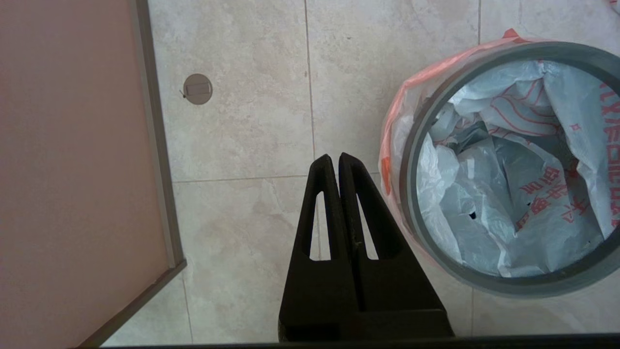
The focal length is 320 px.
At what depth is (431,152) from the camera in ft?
1.13

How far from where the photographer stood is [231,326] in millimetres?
705

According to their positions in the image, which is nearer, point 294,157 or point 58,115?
point 58,115

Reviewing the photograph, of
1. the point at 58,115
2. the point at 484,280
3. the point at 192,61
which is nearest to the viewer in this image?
the point at 484,280

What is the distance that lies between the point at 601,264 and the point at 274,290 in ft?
1.78

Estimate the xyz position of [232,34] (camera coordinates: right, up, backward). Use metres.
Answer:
(-0.149, 0.278, -0.604)

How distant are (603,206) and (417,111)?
0.20m

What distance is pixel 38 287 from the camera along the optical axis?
0.38m

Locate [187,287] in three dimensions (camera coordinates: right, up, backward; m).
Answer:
(-0.272, -0.244, -0.699)

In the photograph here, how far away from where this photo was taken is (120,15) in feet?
1.78

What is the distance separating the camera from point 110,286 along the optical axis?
0.49 m

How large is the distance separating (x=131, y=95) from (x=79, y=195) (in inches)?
8.33

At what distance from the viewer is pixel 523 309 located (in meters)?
0.66

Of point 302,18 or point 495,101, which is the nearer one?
point 495,101

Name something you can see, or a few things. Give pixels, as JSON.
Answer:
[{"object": "orange-red hem", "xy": [387, 146]}]

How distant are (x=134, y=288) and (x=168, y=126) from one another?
0.32m

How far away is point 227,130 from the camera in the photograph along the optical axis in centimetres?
63.2

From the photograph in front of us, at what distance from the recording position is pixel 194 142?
25.34 inches
